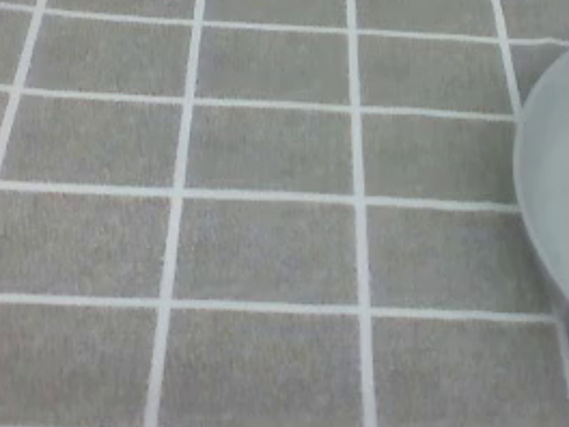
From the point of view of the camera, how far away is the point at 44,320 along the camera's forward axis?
0.318 metres

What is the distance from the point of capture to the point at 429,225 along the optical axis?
0.349 meters

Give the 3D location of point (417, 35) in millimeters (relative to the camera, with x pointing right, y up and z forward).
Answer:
(42, 57, 412)

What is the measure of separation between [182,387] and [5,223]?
0.070m

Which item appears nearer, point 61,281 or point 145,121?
point 61,281

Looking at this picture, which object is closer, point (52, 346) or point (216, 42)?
point (52, 346)

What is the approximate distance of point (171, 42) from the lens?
403mm

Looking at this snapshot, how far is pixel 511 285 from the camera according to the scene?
1.096 feet

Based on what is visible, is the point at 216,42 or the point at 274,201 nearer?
the point at 274,201

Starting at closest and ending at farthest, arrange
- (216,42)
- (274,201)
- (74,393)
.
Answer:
(74,393)
(274,201)
(216,42)

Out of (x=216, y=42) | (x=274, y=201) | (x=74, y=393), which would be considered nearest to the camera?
(x=74, y=393)

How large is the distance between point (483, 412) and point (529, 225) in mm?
54

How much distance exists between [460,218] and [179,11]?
4.80 inches

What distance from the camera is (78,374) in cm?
30.7

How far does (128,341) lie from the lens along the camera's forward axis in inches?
12.39

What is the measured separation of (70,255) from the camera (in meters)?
0.334

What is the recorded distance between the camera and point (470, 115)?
384 mm

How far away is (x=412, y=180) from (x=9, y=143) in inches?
4.40

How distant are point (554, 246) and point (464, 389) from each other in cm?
5.6

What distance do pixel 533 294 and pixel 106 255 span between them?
0.358 ft

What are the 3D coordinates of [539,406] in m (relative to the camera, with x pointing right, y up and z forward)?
(0.060, -0.045, 0.307)

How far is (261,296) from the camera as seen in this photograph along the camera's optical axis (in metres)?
0.327

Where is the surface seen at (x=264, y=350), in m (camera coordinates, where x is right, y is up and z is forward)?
(-0.005, -0.033, 0.315)
